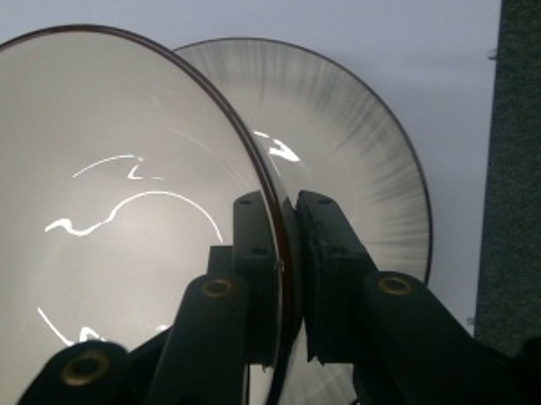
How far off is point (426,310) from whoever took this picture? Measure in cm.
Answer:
6
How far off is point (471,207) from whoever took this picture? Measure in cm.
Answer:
19
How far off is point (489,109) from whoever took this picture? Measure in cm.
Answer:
20
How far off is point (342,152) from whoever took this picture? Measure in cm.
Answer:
19
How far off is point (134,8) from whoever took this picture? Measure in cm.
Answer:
24
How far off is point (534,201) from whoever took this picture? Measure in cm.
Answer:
91
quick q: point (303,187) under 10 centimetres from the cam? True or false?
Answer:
false
